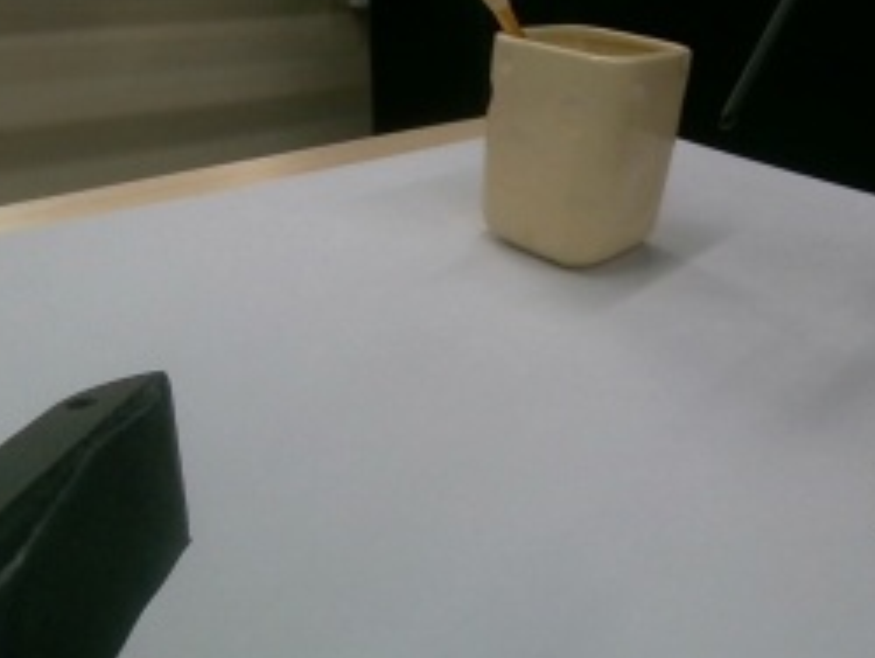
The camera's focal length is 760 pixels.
<question>How wide does the cream square cup measure, in centimeters? No need to be exact.</question>
<answer>10 cm</answer>
<question>How far is the cream square cup from where the picture was taken, in centimeters? No need to be exact.</question>
<answer>35 cm</answer>
